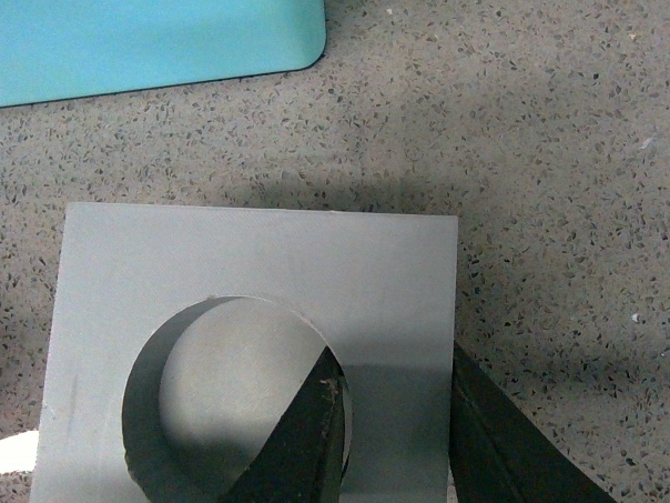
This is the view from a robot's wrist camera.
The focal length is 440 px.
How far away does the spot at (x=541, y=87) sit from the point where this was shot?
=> 0.172 m
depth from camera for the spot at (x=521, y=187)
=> 0.168 m
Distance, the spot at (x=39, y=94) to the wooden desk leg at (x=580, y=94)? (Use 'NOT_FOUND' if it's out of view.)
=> NOT_FOUND
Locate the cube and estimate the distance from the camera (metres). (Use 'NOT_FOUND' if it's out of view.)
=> (x=253, y=282), 0.094 m
